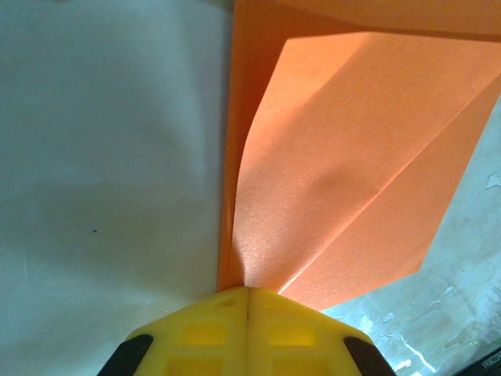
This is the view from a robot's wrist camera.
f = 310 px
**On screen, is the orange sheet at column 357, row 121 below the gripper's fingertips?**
no

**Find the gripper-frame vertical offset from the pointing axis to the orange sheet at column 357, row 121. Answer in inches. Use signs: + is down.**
-2.1

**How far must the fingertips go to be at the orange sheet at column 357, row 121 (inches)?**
2.4

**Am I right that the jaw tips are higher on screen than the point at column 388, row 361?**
yes

